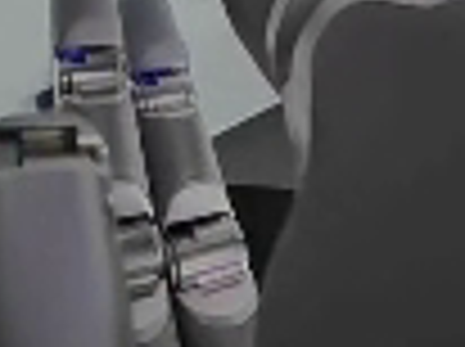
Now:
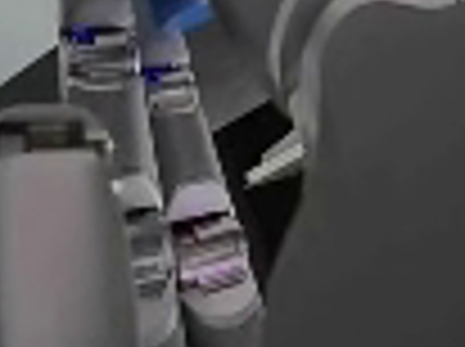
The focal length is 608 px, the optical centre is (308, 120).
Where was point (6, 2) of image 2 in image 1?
out of view
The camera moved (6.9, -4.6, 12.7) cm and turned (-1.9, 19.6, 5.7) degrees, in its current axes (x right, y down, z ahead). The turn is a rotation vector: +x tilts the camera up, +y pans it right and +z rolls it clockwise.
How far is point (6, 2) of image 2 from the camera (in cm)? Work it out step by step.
Same point in image 1: out of view, so can't triangulate
Depth ≈ 18.5 cm
